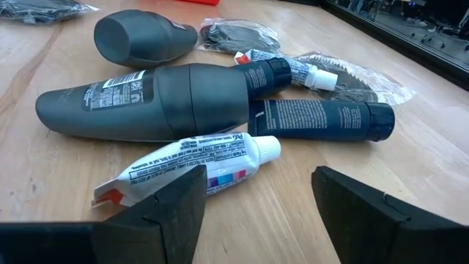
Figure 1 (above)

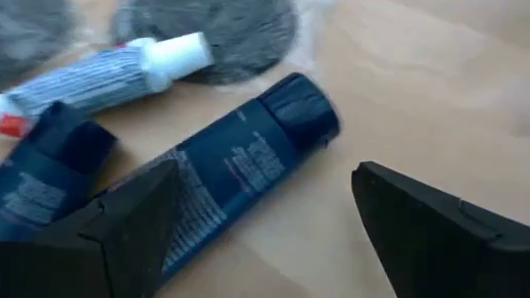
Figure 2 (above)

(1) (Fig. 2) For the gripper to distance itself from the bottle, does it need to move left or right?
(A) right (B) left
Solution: (A) right
